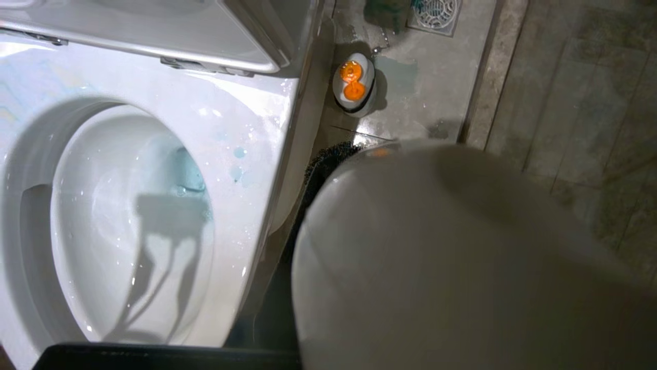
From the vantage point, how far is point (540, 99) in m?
0.651

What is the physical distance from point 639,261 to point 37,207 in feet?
3.539

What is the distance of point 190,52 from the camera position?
303 mm

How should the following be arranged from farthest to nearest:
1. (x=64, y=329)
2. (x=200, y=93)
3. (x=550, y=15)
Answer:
(x=550, y=15) > (x=64, y=329) > (x=200, y=93)

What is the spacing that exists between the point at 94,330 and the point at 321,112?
56.6 cm

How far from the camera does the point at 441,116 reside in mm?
721

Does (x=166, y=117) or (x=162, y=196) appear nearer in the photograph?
(x=166, y=117)

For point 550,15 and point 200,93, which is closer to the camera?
point 200,93

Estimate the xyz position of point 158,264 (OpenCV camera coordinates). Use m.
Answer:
(-0.290, 0.133, 0.564)

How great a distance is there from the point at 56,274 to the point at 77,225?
0.076 m

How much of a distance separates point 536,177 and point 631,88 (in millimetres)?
233

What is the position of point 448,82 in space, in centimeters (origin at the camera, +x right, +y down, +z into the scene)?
(25.7, -22.2, 71.0)

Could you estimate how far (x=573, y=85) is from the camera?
0.649 meters

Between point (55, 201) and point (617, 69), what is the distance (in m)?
1.003

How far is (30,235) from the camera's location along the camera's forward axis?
0.458 meters

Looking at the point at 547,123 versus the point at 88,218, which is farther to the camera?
the point at 547,123

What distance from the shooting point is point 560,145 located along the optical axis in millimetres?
665

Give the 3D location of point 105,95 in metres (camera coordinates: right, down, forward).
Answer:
(-0.254, -0.102, 0.376)

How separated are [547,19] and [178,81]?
0.654m

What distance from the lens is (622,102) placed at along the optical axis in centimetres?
64.0

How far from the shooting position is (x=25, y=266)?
0.452 metres

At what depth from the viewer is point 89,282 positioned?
51.5 cm

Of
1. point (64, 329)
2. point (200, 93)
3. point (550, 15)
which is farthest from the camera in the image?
point (550, 15)
